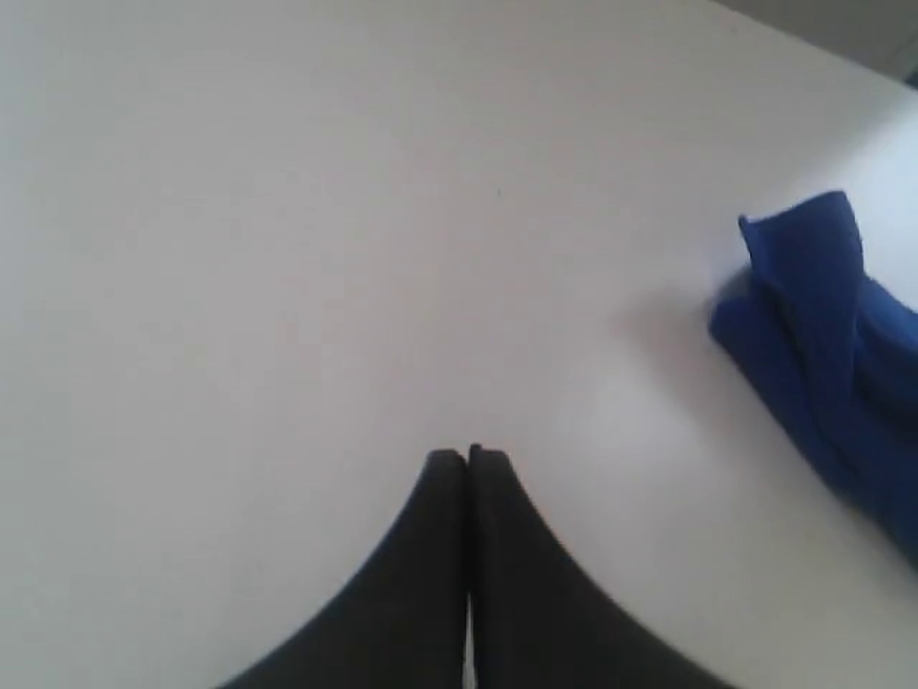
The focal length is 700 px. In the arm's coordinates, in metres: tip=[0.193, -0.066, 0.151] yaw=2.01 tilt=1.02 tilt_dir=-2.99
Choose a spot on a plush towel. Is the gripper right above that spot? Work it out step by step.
Plush towel: pixel (824, 343)
Spot straight below the gripper: (269, 645)
Gap right in the picture ≈ 0.259 m
Gap up in the picture ≈ 0.157 m
Picture right, in the arm's axes = (cos(yaw), sin(yaw)) = (cos(2.01), sin(2.01)) = (-0.425, 0.905)
Picture up, in the arm's axes = (-sin(yaw), cos(yaw)) = (-0.905, -0.425)
Move = gap right * picture right + gap up * picture up = 0.259 * (-0.425, 0.905) + 0.157 * (-0.905, -0.425) = (-0.252, 0.168) m
Target = tip + move = (0.193, -0.066) + (-0.252, 0.168) = (-0.059, 0.102) m
Length of the move = sqrt((-0.252)^2 + 0.168^2) = 0.303 m
Lined up (within 0.02 m)? 0.303 >= 0.02, so no
